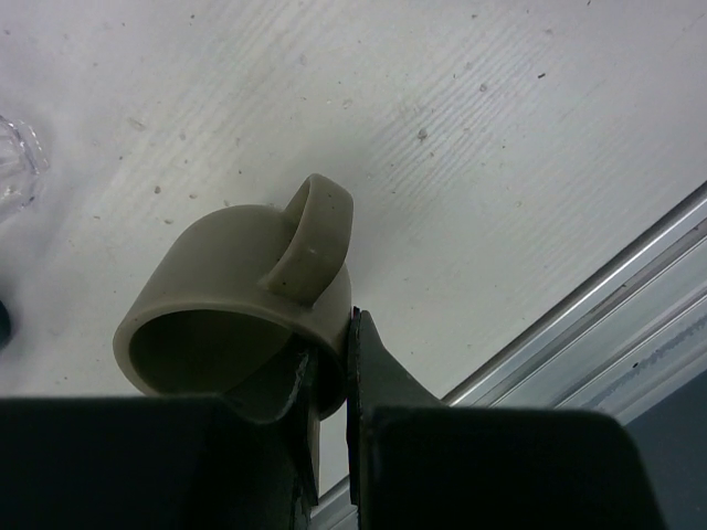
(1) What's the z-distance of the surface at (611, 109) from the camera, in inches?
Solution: 7.5
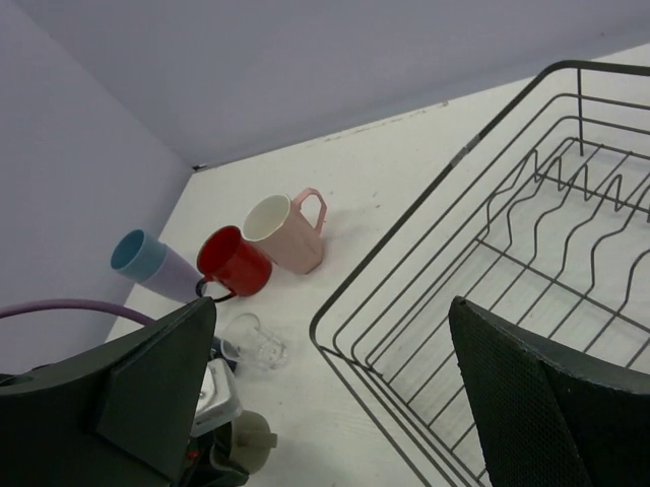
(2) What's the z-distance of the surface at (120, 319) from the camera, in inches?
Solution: 32.4
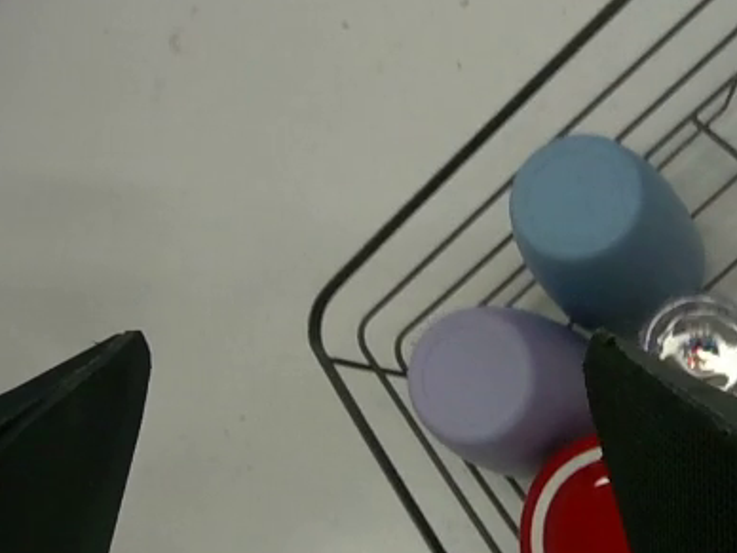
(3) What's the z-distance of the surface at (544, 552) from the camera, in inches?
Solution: 11.1
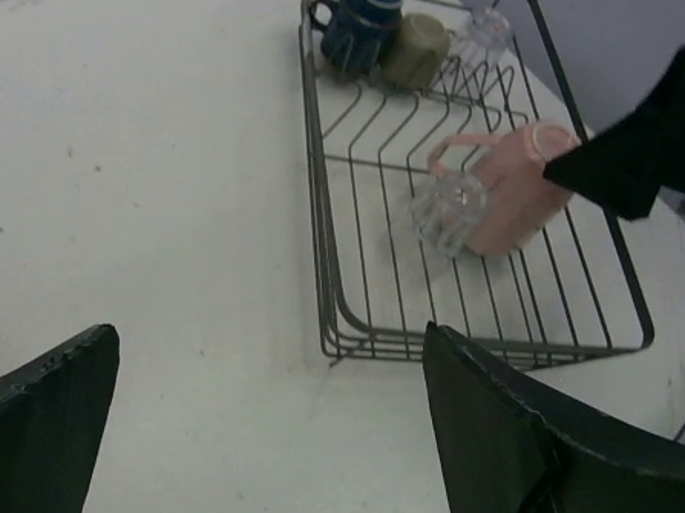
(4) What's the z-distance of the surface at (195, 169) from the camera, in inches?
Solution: 20.5
